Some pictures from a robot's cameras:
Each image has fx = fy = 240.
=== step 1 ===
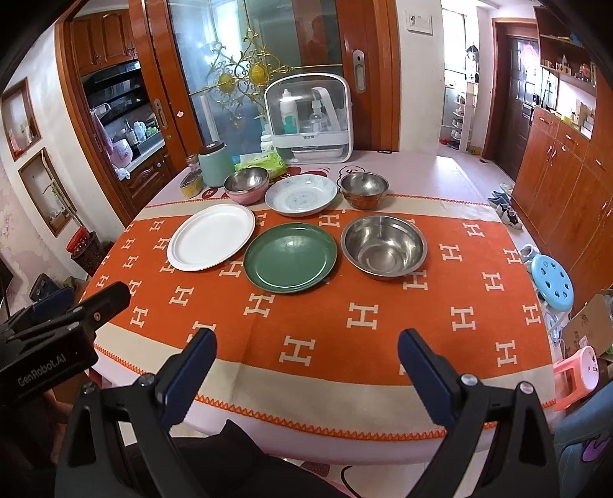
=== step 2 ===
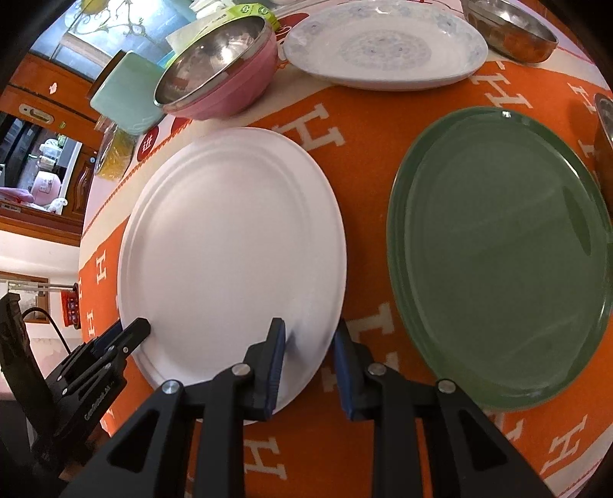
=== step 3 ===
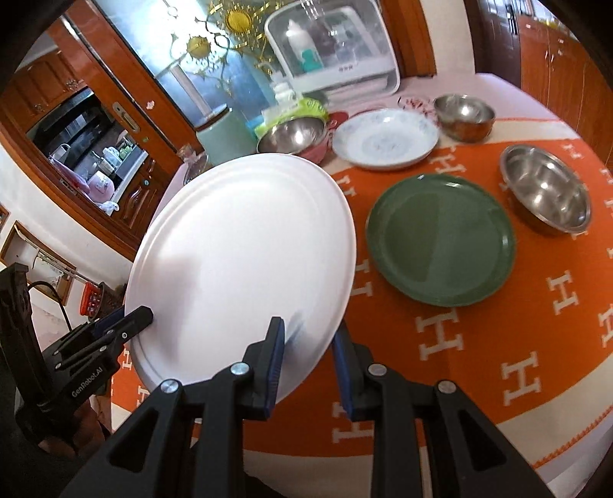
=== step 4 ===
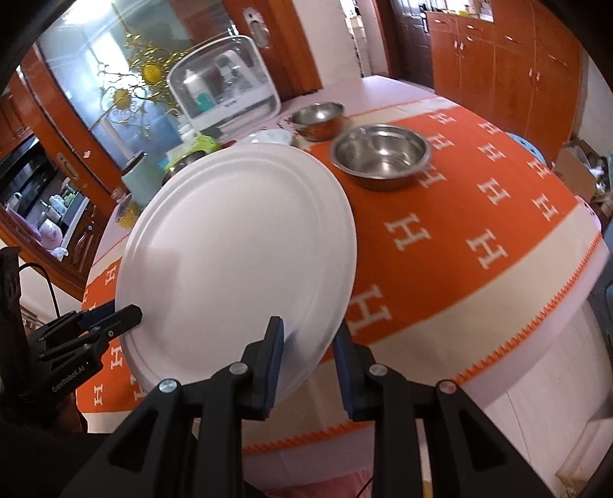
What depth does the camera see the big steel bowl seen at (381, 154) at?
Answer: Depth: 34.4cm.
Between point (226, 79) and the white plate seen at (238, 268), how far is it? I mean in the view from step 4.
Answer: Somewhere around 61.4cm.
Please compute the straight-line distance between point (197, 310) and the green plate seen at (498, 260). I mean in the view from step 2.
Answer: About 19.9cm, straight-line.
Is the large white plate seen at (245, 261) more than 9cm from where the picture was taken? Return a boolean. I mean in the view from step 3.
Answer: true
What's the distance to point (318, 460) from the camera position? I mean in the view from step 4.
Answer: Estimated at 16.7cm.
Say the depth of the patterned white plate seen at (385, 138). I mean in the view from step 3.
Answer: I'd say 34.4cm.
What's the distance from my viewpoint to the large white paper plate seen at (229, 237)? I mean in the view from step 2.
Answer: Close to 15.7cm.
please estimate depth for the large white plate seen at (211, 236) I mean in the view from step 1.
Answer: Close to 52.5cm.
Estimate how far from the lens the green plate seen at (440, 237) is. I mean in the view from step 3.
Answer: 23.0cm from the camera.
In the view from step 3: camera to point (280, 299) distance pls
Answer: 14.1cm.
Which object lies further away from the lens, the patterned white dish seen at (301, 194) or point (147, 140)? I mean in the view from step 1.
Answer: Point (147, 140), by depth.
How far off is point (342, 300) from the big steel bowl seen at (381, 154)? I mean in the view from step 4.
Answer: Estimated: 32.2cm.
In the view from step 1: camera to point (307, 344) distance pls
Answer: Its depth is about 33.1cm.
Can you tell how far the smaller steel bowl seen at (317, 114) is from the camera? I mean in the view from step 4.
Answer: Depth: 42.2cm.
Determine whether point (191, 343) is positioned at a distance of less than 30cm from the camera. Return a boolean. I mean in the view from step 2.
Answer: true
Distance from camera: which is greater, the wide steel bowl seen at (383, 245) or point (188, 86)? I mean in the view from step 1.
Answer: It's point (188, 86).
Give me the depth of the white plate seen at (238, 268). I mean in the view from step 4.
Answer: About 15.8cm.
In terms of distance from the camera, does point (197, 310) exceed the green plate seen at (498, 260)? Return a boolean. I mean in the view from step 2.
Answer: true
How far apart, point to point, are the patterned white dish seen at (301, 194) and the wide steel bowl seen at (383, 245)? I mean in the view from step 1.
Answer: Looks like 26.3cm.
